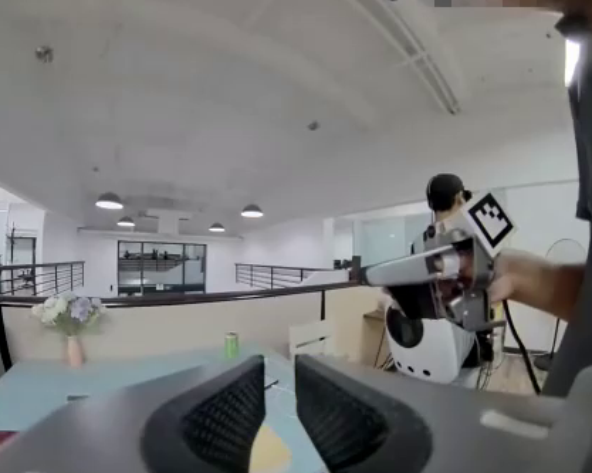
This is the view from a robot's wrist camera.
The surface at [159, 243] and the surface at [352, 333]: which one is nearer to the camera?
surface at [352, 333]
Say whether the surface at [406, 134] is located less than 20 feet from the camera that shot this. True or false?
true
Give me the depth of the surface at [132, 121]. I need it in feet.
9
